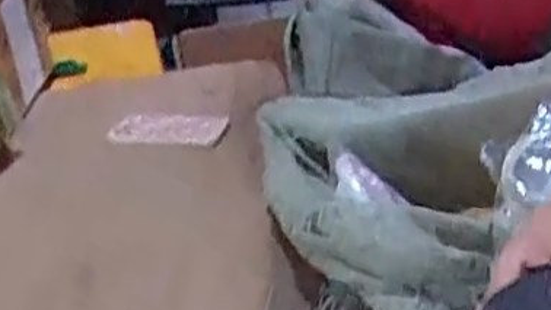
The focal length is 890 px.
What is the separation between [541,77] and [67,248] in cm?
62.4

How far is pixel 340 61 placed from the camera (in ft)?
3.78

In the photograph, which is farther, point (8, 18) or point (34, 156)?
point (8, 18)

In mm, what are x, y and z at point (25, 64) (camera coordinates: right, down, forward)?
(-370, -134, 1376)

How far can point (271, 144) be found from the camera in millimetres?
1051

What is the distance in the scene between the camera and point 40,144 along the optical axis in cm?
120.1

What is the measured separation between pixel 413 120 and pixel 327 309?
0.965ft

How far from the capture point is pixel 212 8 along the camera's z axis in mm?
2321

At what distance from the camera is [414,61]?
1.13m

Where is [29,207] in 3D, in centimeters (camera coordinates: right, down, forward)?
(-28.9, 6.3, 108.6)

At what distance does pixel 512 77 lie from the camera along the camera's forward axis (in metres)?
1.10

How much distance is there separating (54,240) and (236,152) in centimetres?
24.8

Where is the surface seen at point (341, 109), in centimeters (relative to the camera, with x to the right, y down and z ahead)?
(8.2, -5.6, 109.9)

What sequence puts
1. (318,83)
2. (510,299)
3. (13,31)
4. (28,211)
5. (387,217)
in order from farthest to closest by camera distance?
(13,31), (318,83), (28,211), (387,217), (510,299)

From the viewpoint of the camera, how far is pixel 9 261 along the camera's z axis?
1069mm

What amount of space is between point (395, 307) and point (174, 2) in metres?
1.80

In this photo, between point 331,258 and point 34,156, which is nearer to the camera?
point 331,258

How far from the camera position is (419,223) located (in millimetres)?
815

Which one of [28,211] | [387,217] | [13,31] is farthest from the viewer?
[13,31]

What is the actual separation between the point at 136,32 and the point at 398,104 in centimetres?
70.3

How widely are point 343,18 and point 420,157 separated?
20.3 centimetres

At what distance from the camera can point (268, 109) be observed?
1.12 metres

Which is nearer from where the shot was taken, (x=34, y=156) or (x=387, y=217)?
(x=387, y=217)
